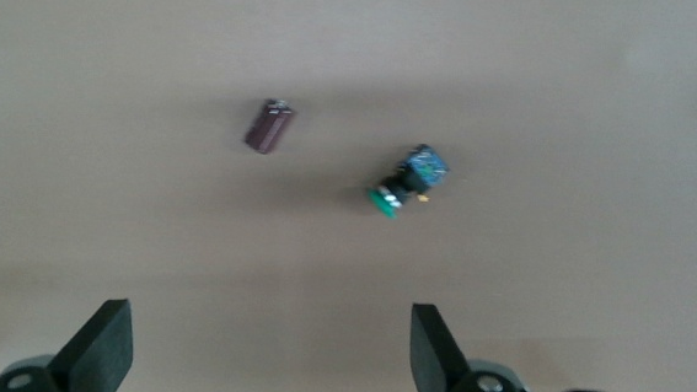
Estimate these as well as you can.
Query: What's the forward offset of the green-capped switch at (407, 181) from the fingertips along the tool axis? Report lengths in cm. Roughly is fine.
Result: 31
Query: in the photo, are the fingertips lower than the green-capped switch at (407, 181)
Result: yes
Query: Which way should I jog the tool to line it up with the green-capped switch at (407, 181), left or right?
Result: right
